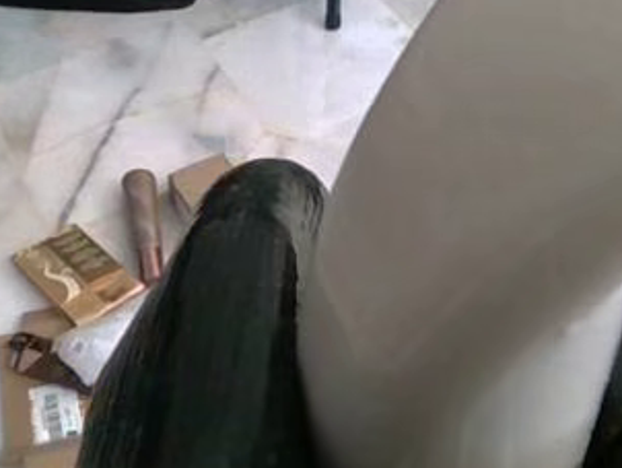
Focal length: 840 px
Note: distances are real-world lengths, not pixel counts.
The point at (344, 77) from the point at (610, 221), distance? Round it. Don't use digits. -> one hundred thirteen centimetres
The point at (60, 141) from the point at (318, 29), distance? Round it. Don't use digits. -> forty-two centimetres
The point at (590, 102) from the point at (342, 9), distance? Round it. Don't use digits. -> one hundred twenty-five centimetres
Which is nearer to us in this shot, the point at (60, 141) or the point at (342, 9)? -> the point at (60, 141)
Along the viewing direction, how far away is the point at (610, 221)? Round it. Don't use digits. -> seven centimetres
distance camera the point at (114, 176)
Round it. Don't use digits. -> one hundred four centimetres
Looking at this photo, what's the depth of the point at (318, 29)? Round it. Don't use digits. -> one hundred twenty-four centimetres
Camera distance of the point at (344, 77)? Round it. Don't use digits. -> one hundred eighteen centimetres
